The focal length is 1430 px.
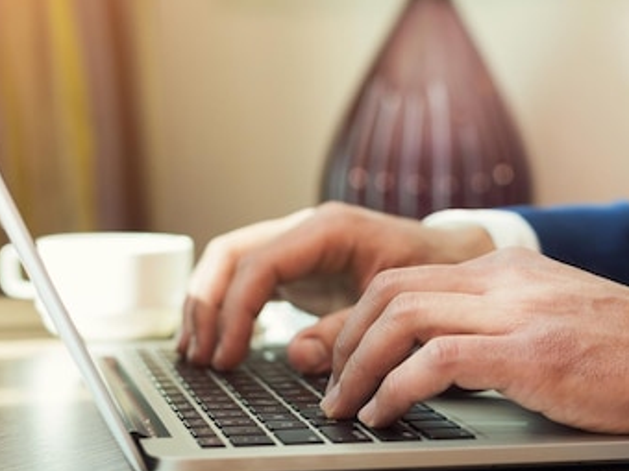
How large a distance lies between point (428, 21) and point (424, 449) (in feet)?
3.15

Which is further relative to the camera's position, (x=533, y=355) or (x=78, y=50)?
(x=78, y=50)

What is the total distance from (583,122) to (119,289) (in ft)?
2.58

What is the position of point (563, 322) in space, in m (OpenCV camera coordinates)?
(0.12, 0.04, 0.67)

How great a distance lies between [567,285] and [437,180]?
78cm

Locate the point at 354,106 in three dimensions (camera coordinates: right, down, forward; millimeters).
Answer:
(42, -138, 1527)

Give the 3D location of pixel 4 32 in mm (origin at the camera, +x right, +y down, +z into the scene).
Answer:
(-332, -219, 1571)

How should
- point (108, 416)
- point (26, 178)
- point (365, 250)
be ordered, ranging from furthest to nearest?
point (26, 178) → point (365, 250) → point (108, 416)

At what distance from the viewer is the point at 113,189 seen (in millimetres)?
1683

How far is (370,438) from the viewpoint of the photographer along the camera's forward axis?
2.06 feet

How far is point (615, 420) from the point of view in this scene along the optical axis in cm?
64

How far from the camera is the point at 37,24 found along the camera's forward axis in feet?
5.27

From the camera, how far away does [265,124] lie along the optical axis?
1.88 metres

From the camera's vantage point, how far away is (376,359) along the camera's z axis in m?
0.66

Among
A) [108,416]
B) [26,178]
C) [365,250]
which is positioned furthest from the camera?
[26,178]

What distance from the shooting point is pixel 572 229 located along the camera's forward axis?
1.07 meters

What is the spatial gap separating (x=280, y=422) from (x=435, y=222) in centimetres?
43

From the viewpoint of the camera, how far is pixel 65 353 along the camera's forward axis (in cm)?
98

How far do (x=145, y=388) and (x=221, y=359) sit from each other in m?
0.11

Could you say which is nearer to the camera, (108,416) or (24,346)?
(108,416)

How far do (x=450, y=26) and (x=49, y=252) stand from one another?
620mm

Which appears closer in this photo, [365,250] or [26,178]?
[365,250]

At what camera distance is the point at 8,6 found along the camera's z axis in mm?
1576
